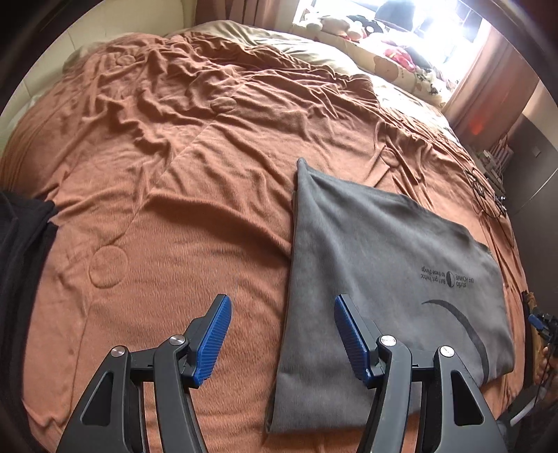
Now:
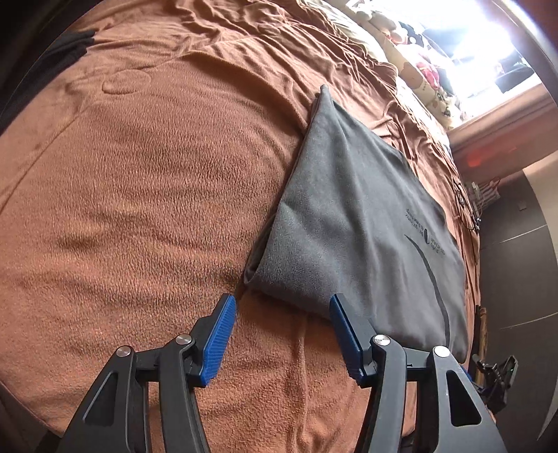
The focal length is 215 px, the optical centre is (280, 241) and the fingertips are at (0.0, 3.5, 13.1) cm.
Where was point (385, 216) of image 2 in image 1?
[395, 307]
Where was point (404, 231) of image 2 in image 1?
[421, 299]
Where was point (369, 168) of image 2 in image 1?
[370, 251]
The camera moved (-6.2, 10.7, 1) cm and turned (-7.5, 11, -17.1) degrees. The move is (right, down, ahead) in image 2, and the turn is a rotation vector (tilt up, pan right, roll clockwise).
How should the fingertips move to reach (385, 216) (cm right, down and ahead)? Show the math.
Same point in image 1: (395, 307)
Lens distortion: too large to triangulate
Depth: about 24.2 cm
Right of the camera: about 13.0 cm
Down from the camera: about -3.0 cm
From the fingertips = (right, down, depth) - fingertips = (13.0, -3.0, 24.2) - (0.0, 3.5, 13.1) = (13.0, -6.5, 11.1) cm
If I closed now, would that point be between the fingertips? no
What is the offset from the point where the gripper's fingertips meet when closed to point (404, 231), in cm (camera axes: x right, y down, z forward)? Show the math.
Same point in image 1: (421, 299)
Lens distortion: too large to triangulate
Depth: about 27.3 cm
Right of the camera: about 17.9 cm
Down from the camera: about -1.5 cm
From the fingertips = (right, down, depth) - fingertips = (17.9, -1.5, 27.3) - (0.0, 3.5, 13.1) = (17.9, -5.0, 14.2) cm
If I closed now, would that point be between the fingertips? no
